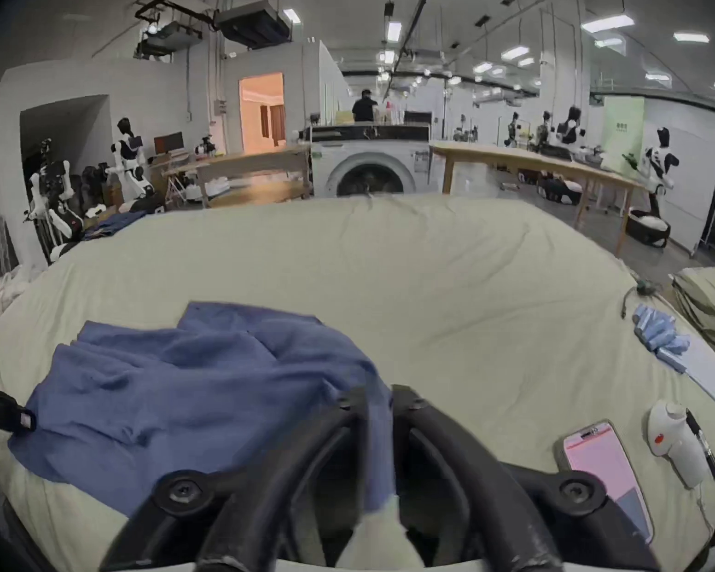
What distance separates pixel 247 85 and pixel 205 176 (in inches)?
227.15

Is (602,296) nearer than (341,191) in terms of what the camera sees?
Yes

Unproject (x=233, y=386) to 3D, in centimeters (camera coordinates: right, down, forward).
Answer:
(-9.8, 7.8, 18.2)

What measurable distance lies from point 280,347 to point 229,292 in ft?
0.683

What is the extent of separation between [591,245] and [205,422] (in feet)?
2.836

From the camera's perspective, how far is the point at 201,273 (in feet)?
1.548

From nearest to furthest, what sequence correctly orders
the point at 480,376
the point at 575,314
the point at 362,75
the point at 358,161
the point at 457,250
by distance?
the point at 480,376, the point at 575,314, the point at 457,250, the point at 358,161, the point at 362,75

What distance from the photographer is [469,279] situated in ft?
1.344

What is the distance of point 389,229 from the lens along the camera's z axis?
0.598 metres

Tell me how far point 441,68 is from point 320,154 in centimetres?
802.1

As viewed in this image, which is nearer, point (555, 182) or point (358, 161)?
point (358, 161)

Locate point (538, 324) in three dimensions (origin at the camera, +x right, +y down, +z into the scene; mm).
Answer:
(254, 57, 309)

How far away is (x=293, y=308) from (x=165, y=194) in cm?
474.1

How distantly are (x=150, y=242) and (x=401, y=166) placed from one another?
1121 millimetres

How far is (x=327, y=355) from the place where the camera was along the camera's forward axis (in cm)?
20.6

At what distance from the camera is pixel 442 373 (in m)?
0.264

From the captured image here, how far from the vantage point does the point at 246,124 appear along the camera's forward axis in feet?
17.561

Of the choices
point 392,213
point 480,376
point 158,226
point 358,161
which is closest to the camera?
point 480,376

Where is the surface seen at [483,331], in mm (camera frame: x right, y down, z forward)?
(161, 60, 309)

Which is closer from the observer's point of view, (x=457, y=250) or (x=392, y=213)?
(x=457, y=250)

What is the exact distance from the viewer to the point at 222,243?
0.596 m

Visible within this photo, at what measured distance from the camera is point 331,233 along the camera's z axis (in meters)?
0.598

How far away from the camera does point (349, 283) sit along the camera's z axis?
41.9 cm
